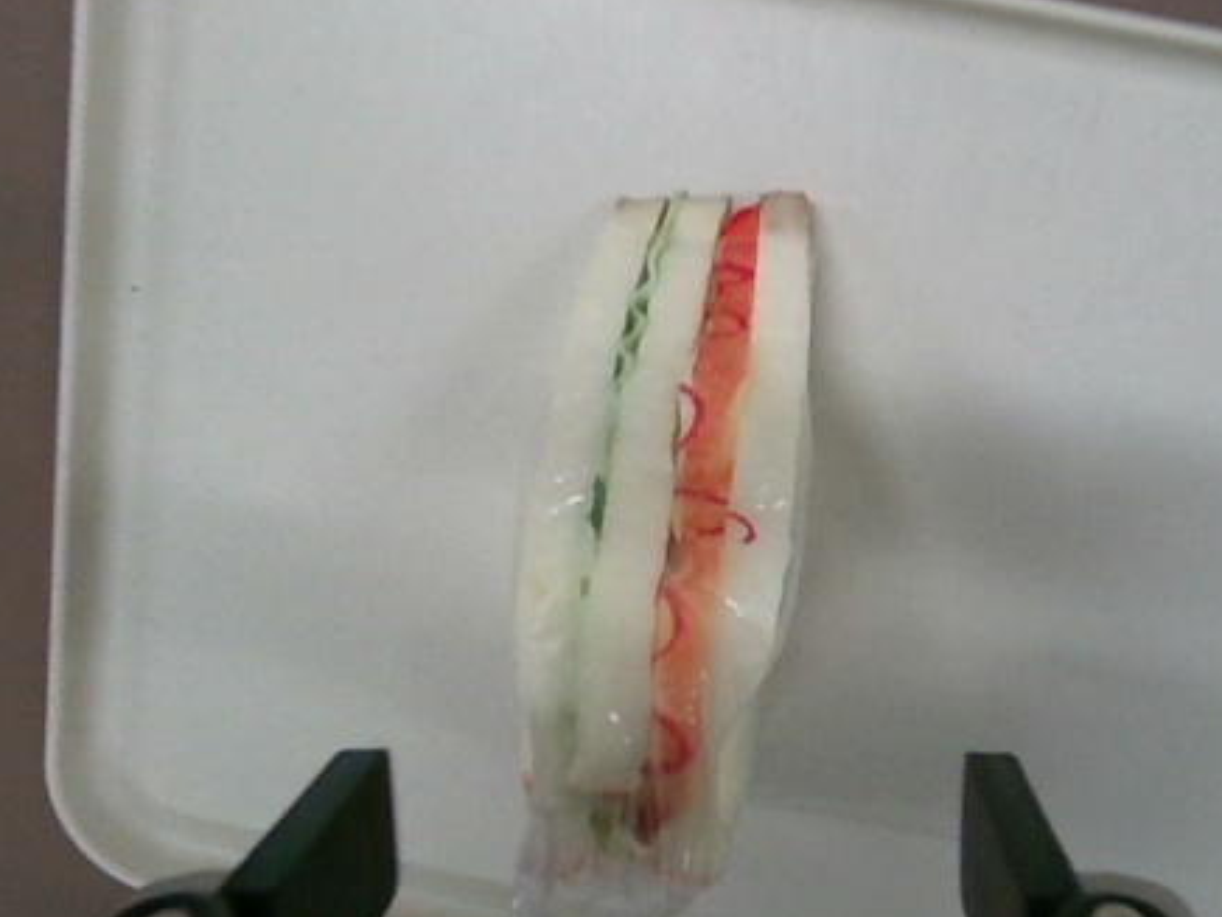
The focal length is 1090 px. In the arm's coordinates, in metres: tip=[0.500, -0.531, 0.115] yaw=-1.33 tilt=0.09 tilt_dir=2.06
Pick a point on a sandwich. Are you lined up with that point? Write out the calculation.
Sandwich: at (679, 556)
Going straight down, the gripper lands at: (707, 709)
Gap right in the picture ~ -0.005 m
Gap up in the picture ~ 0.025 m
Picture right, in the arm's axes = (cos(yaw), sin(yaw)) = (cos(-1.33), sin(-1.33)) = (0.238, -0.971)
Picture up, in the arm's axes = (-sin(yaw), cos(yaw)) = (0.971, 0.238)
Move = gap right * picture right + gap up * picture up = -0.005 * (0.238, -0.971) + 0.025 * (0.971, 0.238) = (0.023, 0.011) m
Goal = tip + move = (0.500, -0.531) + (0.023, 0.011) = (0.523, -0.520) m
Distance to move = sqrt(0.023**2 + 0.011**2) = 0.025 m
Lined up (within 0.02 m)? 0.025 >= 0.02, so no
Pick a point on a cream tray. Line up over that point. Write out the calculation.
Cream tray: at (1206, 388)
Going straight down, the gripper lands at: (707, 709)
Gap right in the picture ~ 0.107 m
Gap up in the picture ~ 0.043 m
Picture right, in the arm's axes = (cos(yaw), sin(yaw)) = (cos(-1.33), sin(-1.33)) = (0.238, -0.971)
Picture up, in the arm's axes = (-sin(yaw), cos(yaw)) = (0.971, 0.238)
Move = gap right * picture right + gap up * picture up = 0.107 * (0.238, -0.971) + 0.043 * (0.971, 0.238) = (0.067, -0.094) m
Goal = tip + move = (0.500, -0.531) + (0.067, -0.094) = (0.567, -0.625) m
Distance to move = sqrt(0.067**2 + (-0.094)**2) = 0.115 m
Lined up before the move (within 0.02 m)? 0.115 >= 0.02, so no
